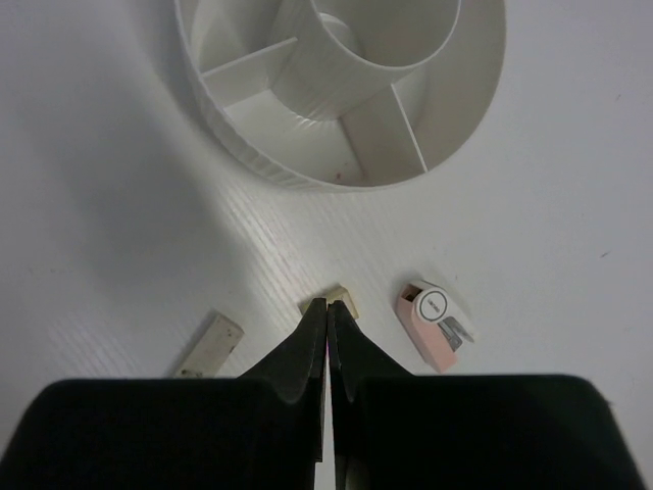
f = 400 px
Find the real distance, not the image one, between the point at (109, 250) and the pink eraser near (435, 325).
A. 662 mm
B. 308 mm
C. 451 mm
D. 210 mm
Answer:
D.
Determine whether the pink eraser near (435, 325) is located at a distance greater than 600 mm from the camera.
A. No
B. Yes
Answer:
A.
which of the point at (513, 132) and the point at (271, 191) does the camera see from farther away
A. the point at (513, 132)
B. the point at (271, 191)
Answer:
A.
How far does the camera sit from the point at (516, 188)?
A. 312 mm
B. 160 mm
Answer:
A.
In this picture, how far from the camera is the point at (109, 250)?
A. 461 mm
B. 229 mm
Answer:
B.
